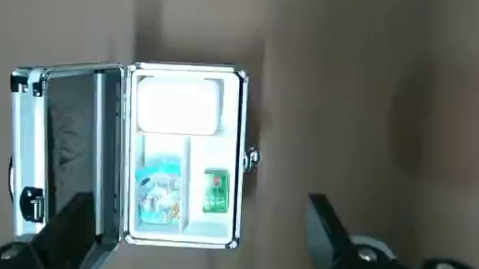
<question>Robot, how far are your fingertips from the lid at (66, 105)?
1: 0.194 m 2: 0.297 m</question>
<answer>2</answer>
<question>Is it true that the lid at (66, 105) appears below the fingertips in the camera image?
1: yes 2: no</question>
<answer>2</answer>
